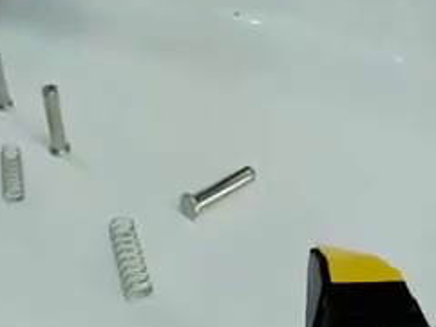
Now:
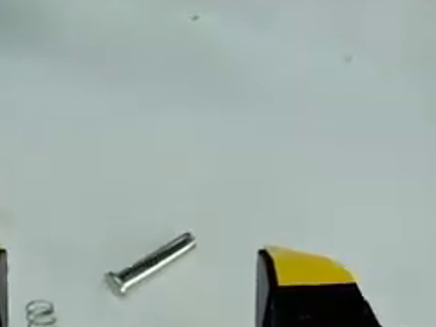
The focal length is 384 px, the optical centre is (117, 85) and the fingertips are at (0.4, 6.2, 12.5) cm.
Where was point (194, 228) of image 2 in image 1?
[252, 163]
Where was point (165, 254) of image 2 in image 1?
[230, 181]
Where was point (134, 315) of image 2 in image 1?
[205, 233]
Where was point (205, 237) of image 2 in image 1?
[262, 172]
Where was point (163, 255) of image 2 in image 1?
[229, 182]
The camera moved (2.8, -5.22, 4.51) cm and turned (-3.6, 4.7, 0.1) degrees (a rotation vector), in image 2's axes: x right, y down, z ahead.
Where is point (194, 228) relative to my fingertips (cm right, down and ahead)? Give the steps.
In image 1: (252, 163)
Lens distortion: large, but it mostly cancels out here
Without the rotation = (252, 163) rotated by (3.6, -4.7, -0.1) degrees = (216, 136)
Shift in y = 136 − 228 = -92 px
Pixels from centre = 136 − 85 = 51 px
Depth = (focal length × move down − pixels from centre × move ahead) / shift = (384 × (-5.22) − 51 × 4.51) / (-92) = (-2004.48 − 230.01) / (-92) = -2234.49 / (-92) = 24.3 cm
Right of the camera ≈ 5.2 cm
Down from the camera ≈ 9.7 cm
From the fingertips = (right, down, depth) − fingertips = (5.2, 9.7, 24.3) − (0.4, 6.2, 12.5) = (4.8, 3.5, 11.8) cm
Between the fingers? no
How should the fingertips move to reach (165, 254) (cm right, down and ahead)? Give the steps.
In image 1: (230, 181)
Lens distortion: too large to triangulate
Estimated depth ≈ 21.8 cm
Right of the camera ≈ 2.9 cm
Down from the camera ≈ 10.4 cm
From the fingertips = (right, down, depth) − fingertips = (2.9, 10.4, 21.8) − (0.4, 6.2, 12.5) = (2.5, 4.2, 9.3) cm
Between the fingers? no
